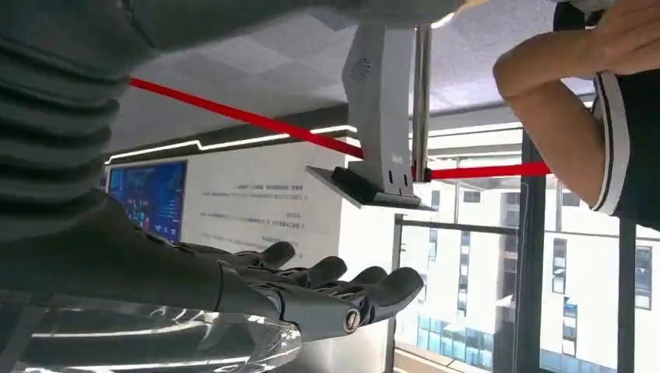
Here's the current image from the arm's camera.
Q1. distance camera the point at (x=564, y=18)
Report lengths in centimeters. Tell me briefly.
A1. Depth: 72.0 centimetres.

